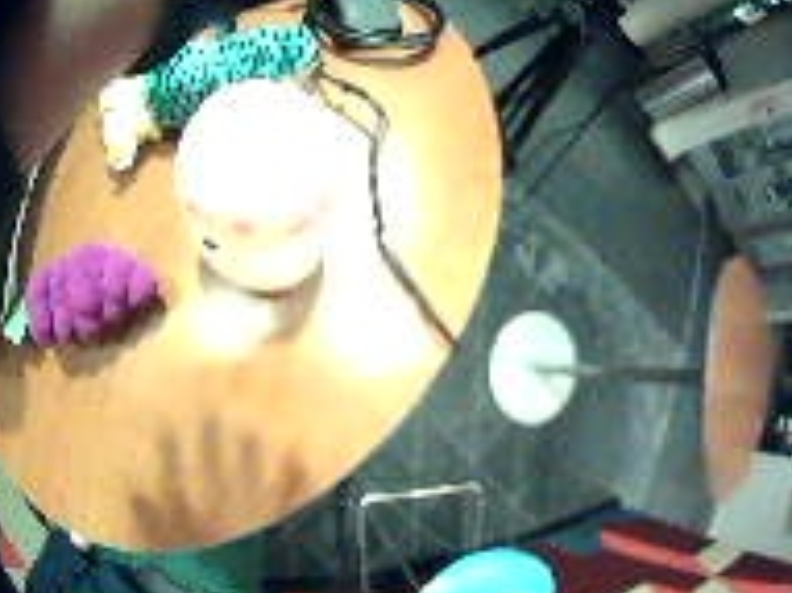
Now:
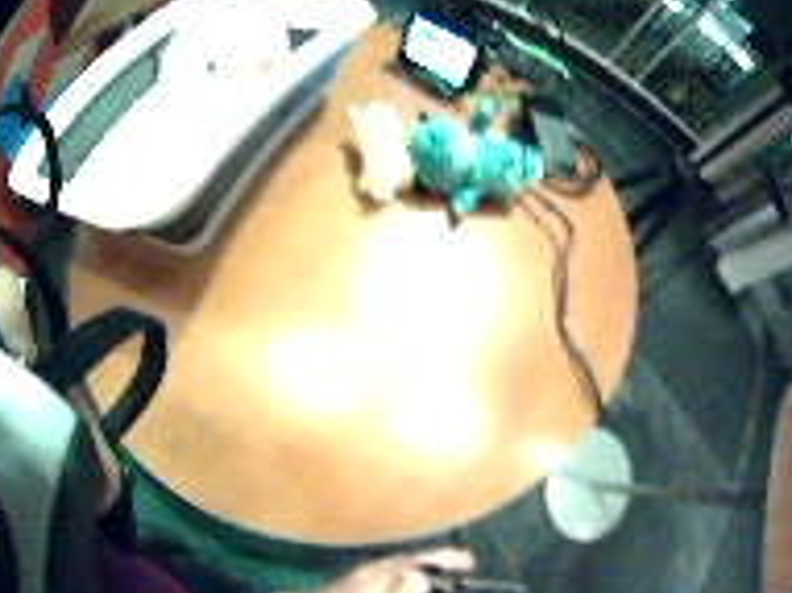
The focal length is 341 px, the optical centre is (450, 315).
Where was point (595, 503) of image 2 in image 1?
[543, 386]
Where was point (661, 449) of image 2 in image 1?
[604, 324]
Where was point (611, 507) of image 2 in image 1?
[559, 389]
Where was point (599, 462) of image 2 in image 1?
[540, 344]
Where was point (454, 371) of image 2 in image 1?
[230, 342]
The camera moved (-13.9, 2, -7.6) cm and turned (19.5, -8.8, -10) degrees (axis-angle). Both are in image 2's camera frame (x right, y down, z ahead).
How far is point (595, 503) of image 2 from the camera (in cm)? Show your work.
In image 1: (543, 386)
Lens distortion: too large to triangulate
Depth by eye ≈ 130.4 cm
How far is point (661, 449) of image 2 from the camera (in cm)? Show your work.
In image 1: (604, 324)
Lens distortion: too large to triangulate
Depth by eye ≈ 156.6 cm
